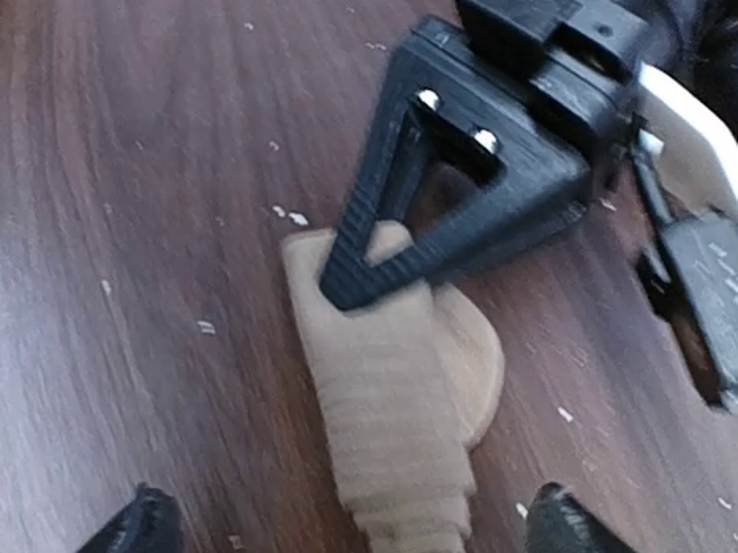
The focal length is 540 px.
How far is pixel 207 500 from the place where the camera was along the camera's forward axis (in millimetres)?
137

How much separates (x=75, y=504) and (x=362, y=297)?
10.0 cm

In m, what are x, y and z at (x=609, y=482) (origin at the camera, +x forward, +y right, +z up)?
(0.184, 0.093, -0.081)

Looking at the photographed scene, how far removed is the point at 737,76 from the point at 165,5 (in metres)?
0.241

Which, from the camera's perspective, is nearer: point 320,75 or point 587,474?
point 587,474

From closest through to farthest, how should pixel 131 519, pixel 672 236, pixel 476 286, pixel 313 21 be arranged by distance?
pixel 131 519 → pixel 672 236 → pixel 476 286 → pixel 313 21

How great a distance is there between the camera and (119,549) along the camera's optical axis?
7.1 cm

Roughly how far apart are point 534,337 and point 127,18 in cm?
21.6

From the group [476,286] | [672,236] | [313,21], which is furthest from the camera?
[313,21]

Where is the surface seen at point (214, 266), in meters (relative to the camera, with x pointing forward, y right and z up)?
(0.167, -0.050, 0.003)

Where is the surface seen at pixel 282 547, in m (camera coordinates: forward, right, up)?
(0.138, -0.024, -0.077)

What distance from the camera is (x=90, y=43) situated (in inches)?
7.31

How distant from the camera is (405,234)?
156 mm

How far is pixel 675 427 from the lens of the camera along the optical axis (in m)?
0.207

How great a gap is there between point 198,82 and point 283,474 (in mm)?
149

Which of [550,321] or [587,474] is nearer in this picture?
[587,474]

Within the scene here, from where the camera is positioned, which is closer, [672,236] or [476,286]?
[672,236]

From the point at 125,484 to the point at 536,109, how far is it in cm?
14.8

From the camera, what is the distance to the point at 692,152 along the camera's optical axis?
12.5 centimetres

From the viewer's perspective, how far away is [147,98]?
0.605ft

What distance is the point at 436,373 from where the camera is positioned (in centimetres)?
14.3

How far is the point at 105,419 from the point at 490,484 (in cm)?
12.2

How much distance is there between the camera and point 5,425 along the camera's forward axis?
0.404 feet
